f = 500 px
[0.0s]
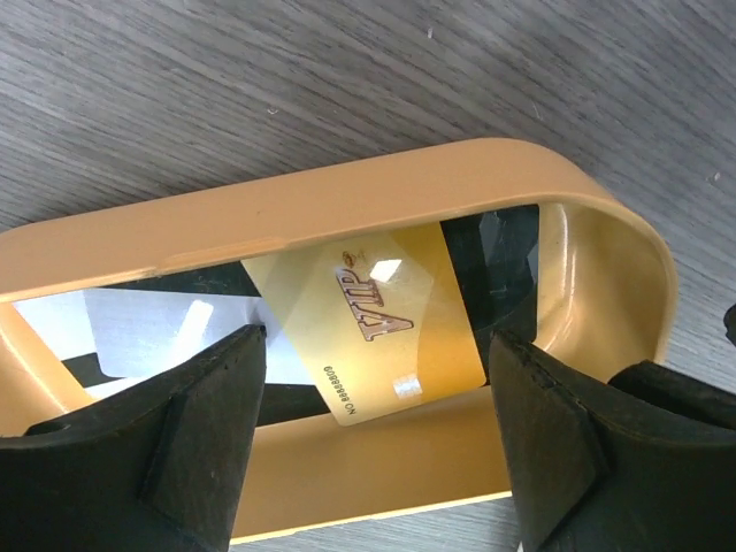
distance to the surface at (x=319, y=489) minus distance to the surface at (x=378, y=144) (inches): 1.4
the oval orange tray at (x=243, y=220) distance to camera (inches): 4.2
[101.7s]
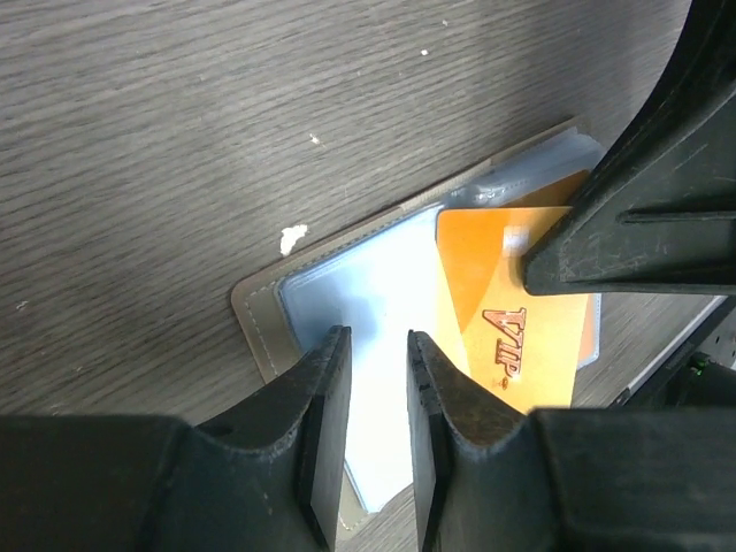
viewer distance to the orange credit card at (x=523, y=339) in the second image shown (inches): 6.9
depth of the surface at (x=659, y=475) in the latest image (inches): 1.2
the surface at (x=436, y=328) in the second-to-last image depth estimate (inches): 6.0
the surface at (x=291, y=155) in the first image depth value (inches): 5.2
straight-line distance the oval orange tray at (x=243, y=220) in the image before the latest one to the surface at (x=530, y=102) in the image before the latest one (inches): 3.1
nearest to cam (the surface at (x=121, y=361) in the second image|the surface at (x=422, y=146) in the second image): surface at (x=121, y=361) in the second image
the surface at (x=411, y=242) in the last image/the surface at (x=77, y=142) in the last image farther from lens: surface at (x=411, y=242) in the last image
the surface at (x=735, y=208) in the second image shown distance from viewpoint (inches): 5.5
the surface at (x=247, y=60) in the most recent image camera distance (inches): 4.6
